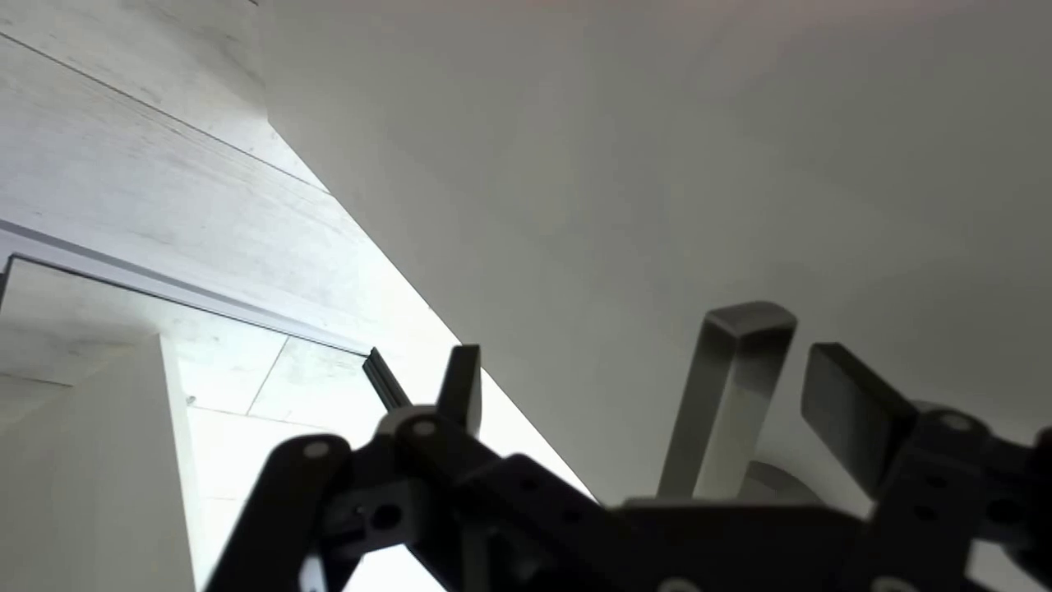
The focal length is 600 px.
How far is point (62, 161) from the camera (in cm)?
86.3
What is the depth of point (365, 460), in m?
0.113
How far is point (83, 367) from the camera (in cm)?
101.6
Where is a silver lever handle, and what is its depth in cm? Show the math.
Pixel: (731, 395)
Edge pixels: (683, 390), (765, 417)
Apparent size = sqrt((765 - 683)**2 + (417 - 390)**2) = 86 px
True size ~ 2.2 cm
Depth = focal length * true size / apparent size = 600 * 2.2 / 86 = 15.3 cm
